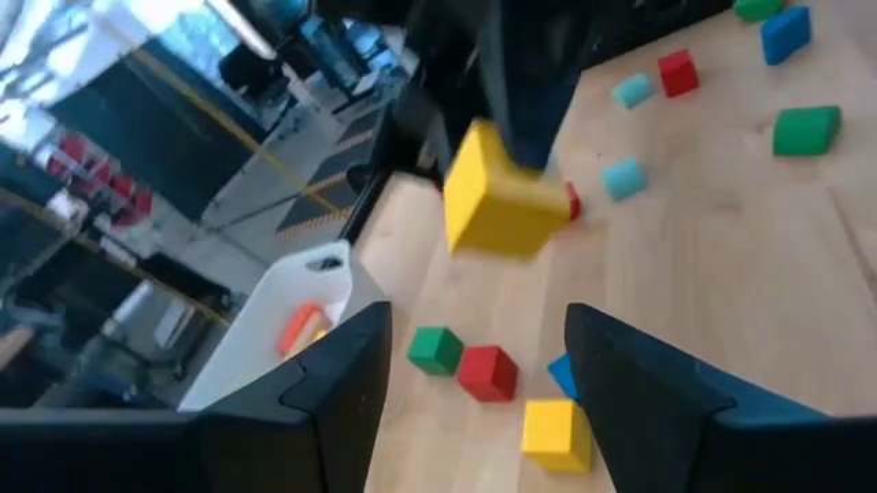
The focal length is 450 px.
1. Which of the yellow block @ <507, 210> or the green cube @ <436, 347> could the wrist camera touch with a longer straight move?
The green cube.
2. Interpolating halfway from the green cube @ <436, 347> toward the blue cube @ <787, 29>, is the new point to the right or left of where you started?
Right.
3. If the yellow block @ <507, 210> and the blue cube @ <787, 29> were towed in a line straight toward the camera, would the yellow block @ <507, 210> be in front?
Yes.
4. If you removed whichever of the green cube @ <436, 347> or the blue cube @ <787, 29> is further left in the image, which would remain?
The blue cube.
